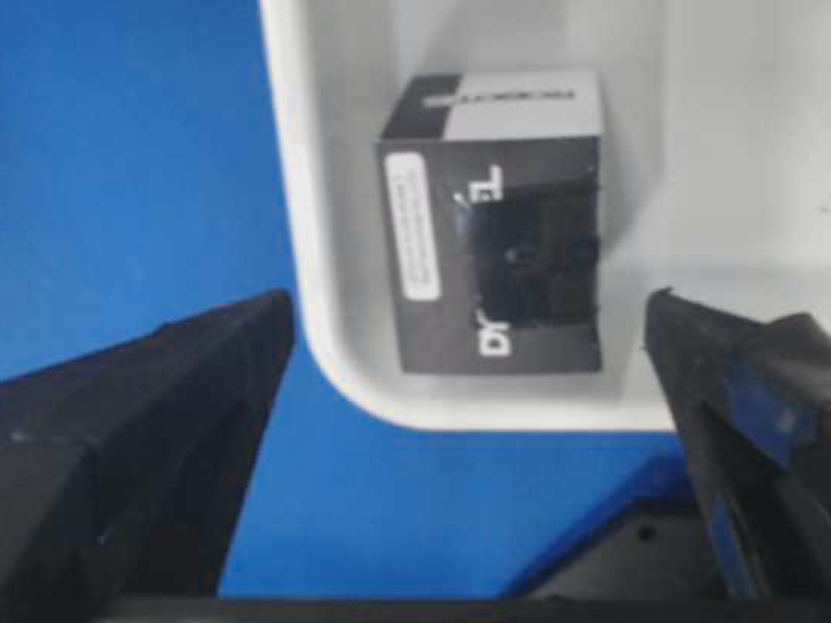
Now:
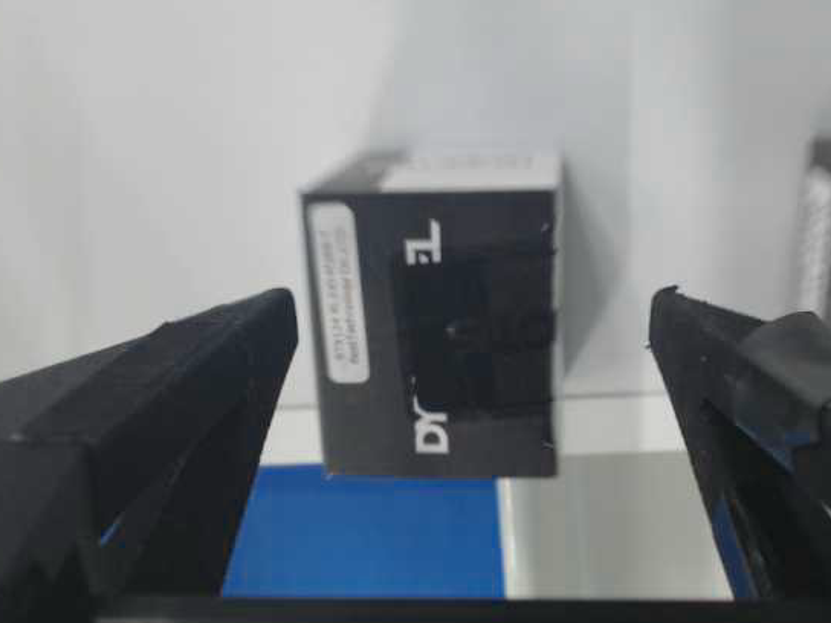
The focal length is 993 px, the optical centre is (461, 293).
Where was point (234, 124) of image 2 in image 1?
out of view
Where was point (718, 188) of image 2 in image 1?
out of view
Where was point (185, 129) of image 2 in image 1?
out of view
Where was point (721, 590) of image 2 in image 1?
out of view
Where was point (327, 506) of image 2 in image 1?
out of view
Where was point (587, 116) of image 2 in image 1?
out of view
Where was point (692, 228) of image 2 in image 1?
out of view
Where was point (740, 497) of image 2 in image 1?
on the gripper
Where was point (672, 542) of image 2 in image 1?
out of view
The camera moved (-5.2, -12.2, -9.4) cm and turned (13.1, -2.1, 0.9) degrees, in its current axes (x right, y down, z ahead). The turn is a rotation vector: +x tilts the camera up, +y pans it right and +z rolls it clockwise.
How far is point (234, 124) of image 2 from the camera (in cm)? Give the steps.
Match in image 1: out of view, so can't triangulate
Depth by eye ~ 23.8 cm
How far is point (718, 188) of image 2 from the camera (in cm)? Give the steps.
Match in image 1: out of view, so can't triangulate
Depth by eye ~ 23.1 cm
